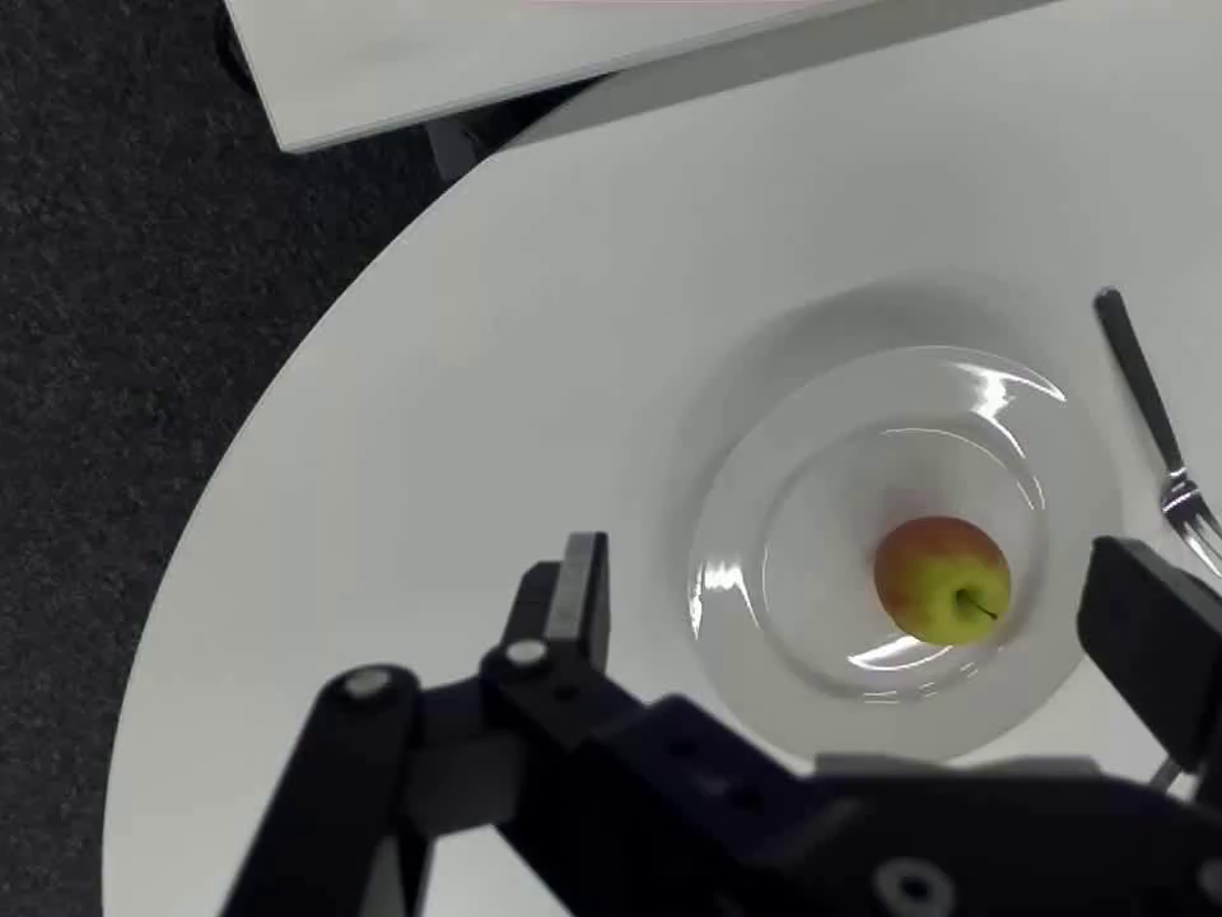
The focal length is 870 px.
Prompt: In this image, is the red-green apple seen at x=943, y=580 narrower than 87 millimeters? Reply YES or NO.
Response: YES

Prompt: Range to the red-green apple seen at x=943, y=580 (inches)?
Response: 17.1 inches

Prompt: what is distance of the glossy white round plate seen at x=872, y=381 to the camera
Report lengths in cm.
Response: 45.8 centimeters

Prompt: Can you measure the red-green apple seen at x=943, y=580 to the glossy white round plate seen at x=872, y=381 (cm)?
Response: 10.8 centimeters

